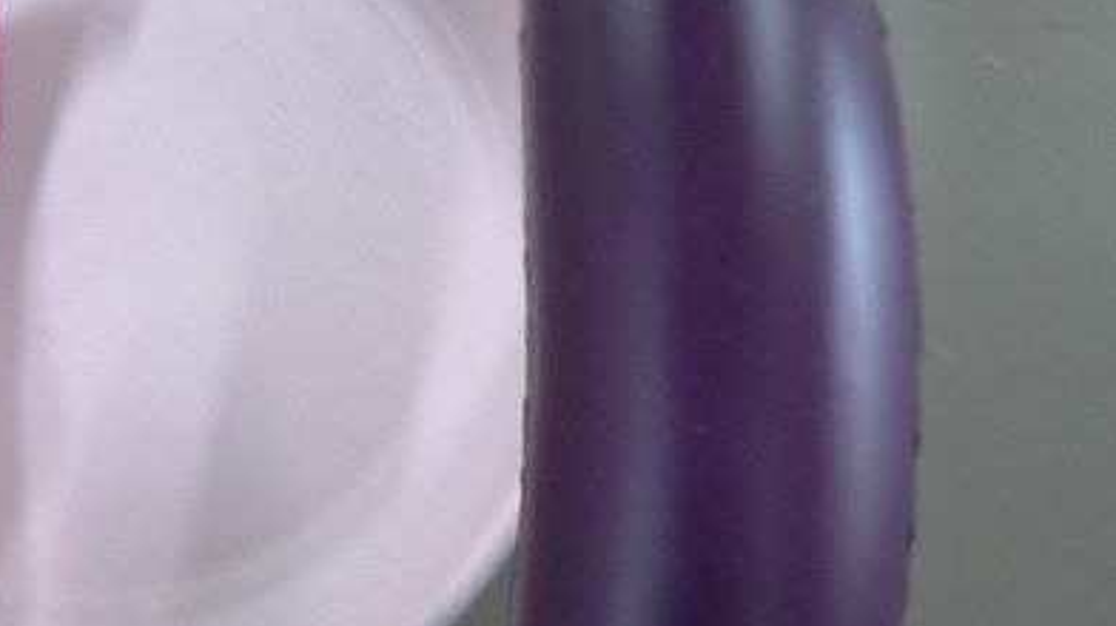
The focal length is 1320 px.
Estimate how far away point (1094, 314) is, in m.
0.272
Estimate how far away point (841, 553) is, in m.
0.084
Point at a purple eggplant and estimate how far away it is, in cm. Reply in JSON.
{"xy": [710, 593], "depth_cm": 8.3}
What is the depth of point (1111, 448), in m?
0.268
